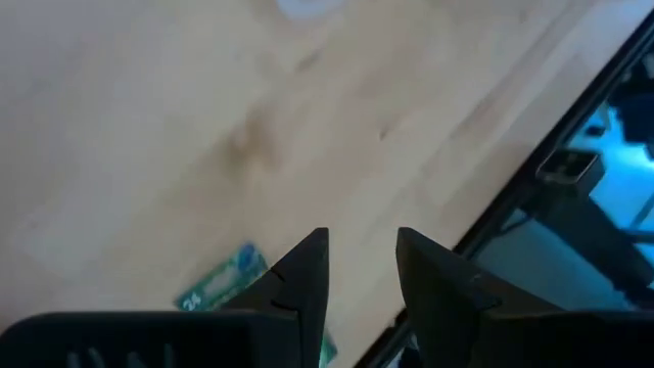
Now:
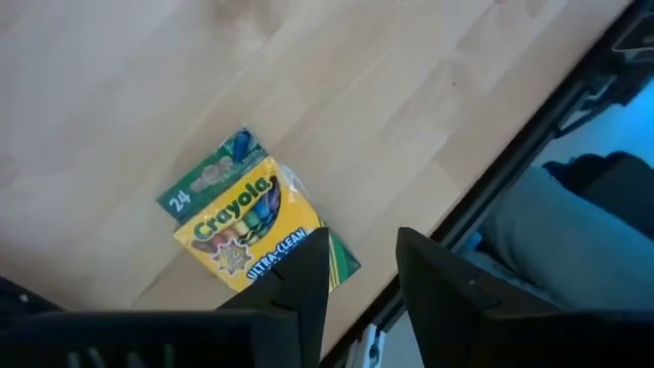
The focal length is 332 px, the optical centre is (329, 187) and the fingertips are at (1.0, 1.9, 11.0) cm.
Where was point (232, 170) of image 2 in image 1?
[237, 276]
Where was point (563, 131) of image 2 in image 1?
[503, 231]
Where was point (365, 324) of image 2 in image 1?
out of view
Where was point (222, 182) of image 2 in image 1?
[228, 286]
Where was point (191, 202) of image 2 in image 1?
[202, 303]
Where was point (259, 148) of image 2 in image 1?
[260, 258]
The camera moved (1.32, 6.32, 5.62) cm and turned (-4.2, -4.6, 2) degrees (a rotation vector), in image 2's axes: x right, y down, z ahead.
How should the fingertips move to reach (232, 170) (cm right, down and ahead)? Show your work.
Match in image 1: (237, 276)
Lens distortion: small
With the camera's turn undone = (237, 276) rotated by (4.2, 4.6, -2) degrees = (269, 252)
Parallax in y = 252 − 170 = 82 px
Pixels from centre = 252 − 187 = 65 px
Depth = (focal length × move down − pixels from centre × move ahead) / parallax = (332 × 6.32 − 65 × 5.62) / 82 = (2098.24 − 365.3) / 82 = 1732.94 / 82 = 21.1 cm
Right of the camera = (x − centre x) × depth / focal length = (232 − 329) × 21.1 / 332 = -6.2 cm
Down from the camera = (y − centre y) × depth / focal length = (170 − 187) × 21.1 / 332 = -1.1 cm
Offset = (right, down, depth) − fingertips = (-6.2, -1.1, 21.1) − (1.0, 1.9, 11.0) = (-7.2, -3.0, 10.1) cm
Would closing now pinch that exact spot? no
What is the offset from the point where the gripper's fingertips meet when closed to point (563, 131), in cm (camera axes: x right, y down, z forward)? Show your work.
Match in image 1: (503, 231)
Lens distortion: small
With the camera's turn undone = (503, 231) rotated by (4.2, 4.6, -2) degrees = (538, 201)
Parallax in y = 201 − 131 = 70 px
Pixels from centre = 201 − 187 = 14 px
Depth = (focal length × move down − pixels from centre × move ahead) / parallax = (332 × 6.32 − 14 × 5.62) / 70 = (2098.24 − 78.68) / 70 = 2019.56 / 70 = 28.9 cm
Right of the camera ≈ 20.6 cm
Down from the camera ≈ -4.9 cm
Offset = (right, down, depth) − fingertips = (20.6, -4.9, 28.9) − (1.0, 1.9, 11.0) = (19.6, -6.8, 17.9) cm
Would closing now pinch that exact spot? no
